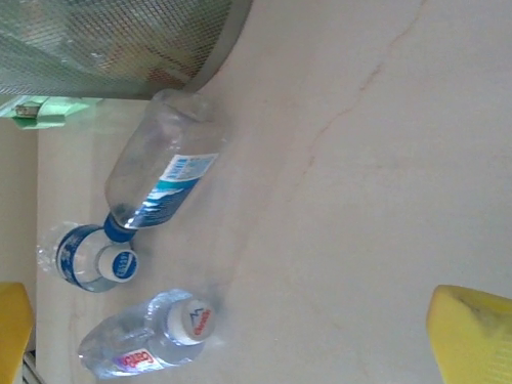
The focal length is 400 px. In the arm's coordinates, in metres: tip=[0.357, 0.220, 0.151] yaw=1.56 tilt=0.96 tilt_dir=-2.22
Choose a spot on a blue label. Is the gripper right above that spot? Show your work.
Blue label: pixel (69, 246)
Spot straight below the gripper: (453, 242)
Gap right in the picture ≈ -0.320 m
Gap up in the picture ≈ -0.037 m
Picture right, in the arm's axes = (cos(yaw), sin(yaw)) = (cos(1.56), sin(1.56)) = (0.011, 1.000)
Picture up, in the arm's axes = (-sin(yaw), cos(yaw)) = (-1.000, 0.011)
Move = gap right × picture right + gap up × picture up = -0.320 × (0.011, 1.000) + (-0.037) × (-1.000, 0.011) = (0.033, -0.320) m
Target = tip + move = (0.357, 0.220) + (0.033, -0.320) = (0.390, -0.100) m
Length of the move = √(0.033² + (-0.320)²) = 0.322 m
Lined up (within 0.02 m)? 0.322 ≥ 0.02, so no
